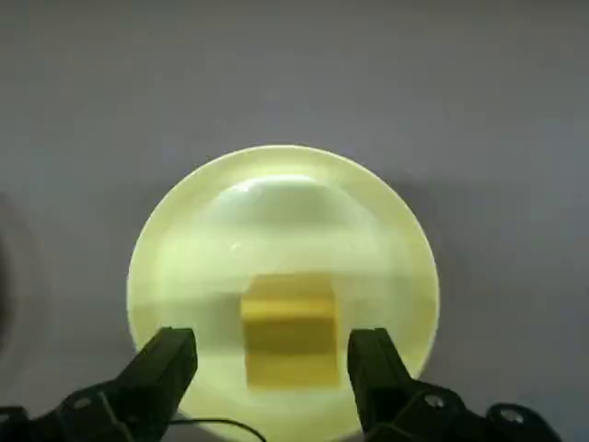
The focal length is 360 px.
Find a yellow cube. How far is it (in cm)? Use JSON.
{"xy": [288, 330], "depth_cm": 17.4}
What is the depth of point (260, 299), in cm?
18.0
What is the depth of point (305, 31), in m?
0.21
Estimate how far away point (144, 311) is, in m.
0.22
